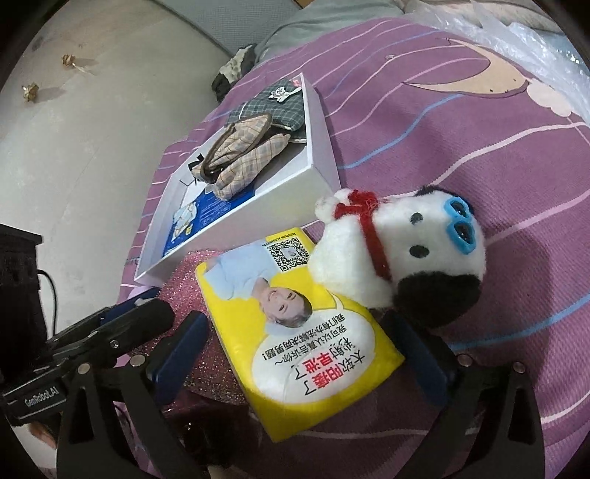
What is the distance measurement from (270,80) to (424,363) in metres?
0.354

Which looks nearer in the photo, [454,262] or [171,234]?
[454,262]

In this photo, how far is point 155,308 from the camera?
9.7 centimetres

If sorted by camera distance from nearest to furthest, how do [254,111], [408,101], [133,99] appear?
1. [408,101]
2. [254,111]
3. [133,99]

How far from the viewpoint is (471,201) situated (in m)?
0.077

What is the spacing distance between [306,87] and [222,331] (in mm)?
211

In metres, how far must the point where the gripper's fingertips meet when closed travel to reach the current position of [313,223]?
0.053

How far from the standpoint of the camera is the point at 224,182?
193 millimetres

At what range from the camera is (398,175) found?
0.374ft

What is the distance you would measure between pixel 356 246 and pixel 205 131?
383mm

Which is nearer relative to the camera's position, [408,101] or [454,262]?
[454,262]

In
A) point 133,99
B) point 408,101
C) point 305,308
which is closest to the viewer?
point 305,308

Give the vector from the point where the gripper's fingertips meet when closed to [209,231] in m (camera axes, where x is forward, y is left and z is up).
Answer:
(0.014, 0.062, 0.048)

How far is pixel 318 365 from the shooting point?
0.077 metres

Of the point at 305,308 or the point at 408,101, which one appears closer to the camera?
the point at 305,308

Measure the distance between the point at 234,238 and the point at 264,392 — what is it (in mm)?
104

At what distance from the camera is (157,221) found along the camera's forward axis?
0.916 ft

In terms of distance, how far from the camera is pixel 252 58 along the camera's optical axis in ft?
2.032

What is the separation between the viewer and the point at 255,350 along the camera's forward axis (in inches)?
3.17

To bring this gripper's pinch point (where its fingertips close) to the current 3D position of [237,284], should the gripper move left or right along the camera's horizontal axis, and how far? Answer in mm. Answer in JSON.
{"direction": "left", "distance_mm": 29}

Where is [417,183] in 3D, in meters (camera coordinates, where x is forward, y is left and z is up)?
(0.103, -0.061, 0.034)

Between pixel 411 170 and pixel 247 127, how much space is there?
5.36 inches

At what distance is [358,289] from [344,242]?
19mm

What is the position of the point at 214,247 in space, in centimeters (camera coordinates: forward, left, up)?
(16.0, 6.4, 0.0)

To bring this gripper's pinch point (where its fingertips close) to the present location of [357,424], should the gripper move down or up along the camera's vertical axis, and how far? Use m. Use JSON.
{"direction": "down", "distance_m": 0.041}

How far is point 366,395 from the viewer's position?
0.076 m

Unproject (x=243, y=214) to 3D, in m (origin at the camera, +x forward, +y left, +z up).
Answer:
(0.130, 0.033, 0.020)
